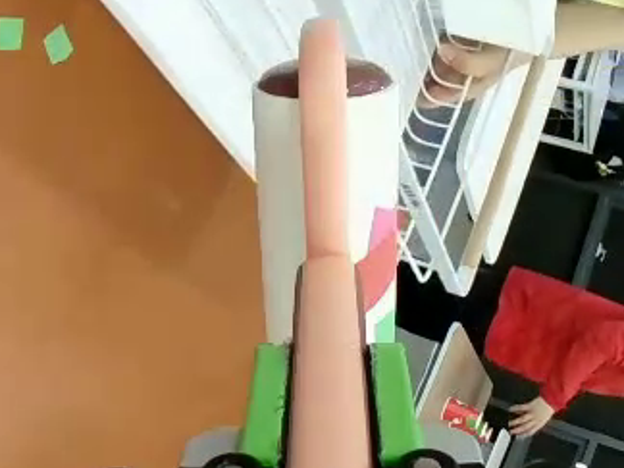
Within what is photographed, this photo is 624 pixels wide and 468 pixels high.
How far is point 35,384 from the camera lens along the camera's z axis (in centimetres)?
49.6

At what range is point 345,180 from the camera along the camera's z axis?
0.531 ft

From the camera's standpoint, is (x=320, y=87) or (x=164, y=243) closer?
(x=320, y=87)

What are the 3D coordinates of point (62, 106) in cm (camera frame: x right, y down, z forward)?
(-16.9, -8.4, 44.6)

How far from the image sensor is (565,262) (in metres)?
4.909

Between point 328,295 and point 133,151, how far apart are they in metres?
0.402

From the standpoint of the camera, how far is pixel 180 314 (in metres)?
0.643

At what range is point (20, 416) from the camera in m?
0.488

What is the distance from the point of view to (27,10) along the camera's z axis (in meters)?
0.395

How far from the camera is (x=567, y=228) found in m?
5.003

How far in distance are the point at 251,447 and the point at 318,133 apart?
74 millimetres

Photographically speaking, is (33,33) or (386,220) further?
(33,33)

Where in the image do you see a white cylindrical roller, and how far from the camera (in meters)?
(280, 189), 0.189 meters

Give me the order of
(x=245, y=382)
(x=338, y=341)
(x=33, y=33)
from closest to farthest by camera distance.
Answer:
(x=338, y=341) < (x=33, y=33) < (x=245, y=382)

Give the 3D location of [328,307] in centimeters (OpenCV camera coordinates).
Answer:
(0.4, 1.6, 15.1)

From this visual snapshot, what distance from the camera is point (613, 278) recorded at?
4.701 meters

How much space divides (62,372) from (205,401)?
0.768 feet

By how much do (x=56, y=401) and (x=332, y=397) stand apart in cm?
45.8
